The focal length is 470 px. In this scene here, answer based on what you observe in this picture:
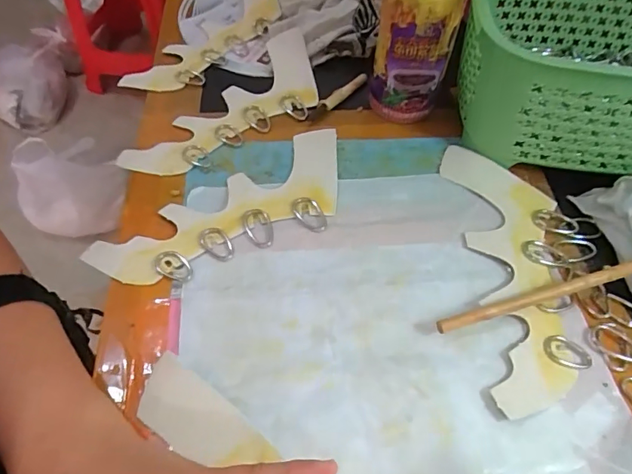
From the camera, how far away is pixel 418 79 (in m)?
0.400

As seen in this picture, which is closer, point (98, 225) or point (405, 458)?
point (405, 458)

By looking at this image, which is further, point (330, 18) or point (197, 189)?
point (330, 18)

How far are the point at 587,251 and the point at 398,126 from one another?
0.190 meters

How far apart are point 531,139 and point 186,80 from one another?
323 millimetres

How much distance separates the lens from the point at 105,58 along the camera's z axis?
4.957 feet

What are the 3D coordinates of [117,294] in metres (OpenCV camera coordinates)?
(-0.138, 0.040, 0.326)

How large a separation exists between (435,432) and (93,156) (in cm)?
115.4

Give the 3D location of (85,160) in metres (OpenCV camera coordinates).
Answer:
(-0.567, -0.188, 1.147)

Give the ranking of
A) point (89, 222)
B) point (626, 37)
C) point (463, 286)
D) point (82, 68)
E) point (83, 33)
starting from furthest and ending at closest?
point (82, 68) > point (83, 33) > point (89, 222) > point (626, 37) > point (463, 286)

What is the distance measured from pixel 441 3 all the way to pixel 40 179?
1101 millimetres

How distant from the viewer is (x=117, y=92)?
64.53 inches

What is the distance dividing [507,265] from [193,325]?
8.85 inches

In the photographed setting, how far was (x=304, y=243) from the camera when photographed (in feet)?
1.165

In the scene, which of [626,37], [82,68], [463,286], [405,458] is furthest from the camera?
[82,68]

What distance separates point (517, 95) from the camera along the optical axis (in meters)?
0.343

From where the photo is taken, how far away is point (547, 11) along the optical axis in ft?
1.472

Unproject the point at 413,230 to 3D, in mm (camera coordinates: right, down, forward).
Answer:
(76, -5, 366)

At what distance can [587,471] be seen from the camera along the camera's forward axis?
266 mm

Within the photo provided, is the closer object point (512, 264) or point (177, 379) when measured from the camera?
point (177, 379)

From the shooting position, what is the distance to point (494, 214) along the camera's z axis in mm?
371

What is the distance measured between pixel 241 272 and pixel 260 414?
10.0 centimetres

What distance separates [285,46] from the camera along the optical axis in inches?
19.06
